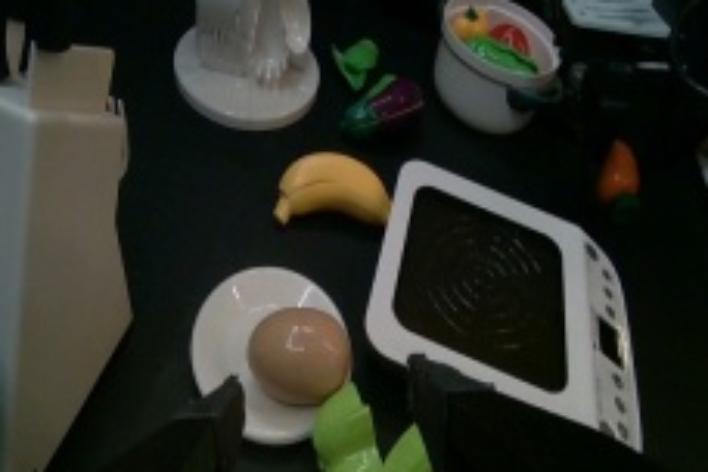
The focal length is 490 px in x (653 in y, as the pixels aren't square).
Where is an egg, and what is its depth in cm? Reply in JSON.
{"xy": [299, 355], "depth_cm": 24.9}
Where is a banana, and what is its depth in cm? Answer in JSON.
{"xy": [333, 190], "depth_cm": 33.0}
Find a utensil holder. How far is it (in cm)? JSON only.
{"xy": [243, 35], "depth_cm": 37.5}
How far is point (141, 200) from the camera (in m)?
0.328
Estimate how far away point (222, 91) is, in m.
0.381
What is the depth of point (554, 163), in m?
0.402
